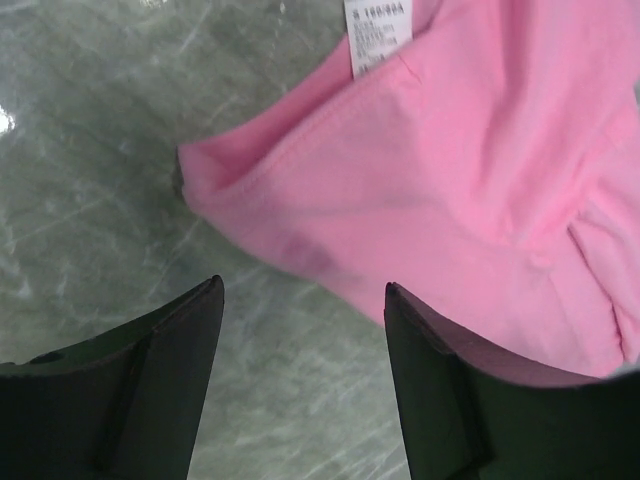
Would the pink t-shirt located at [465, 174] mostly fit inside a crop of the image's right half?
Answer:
Yes
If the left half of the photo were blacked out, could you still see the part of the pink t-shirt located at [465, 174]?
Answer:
Yes
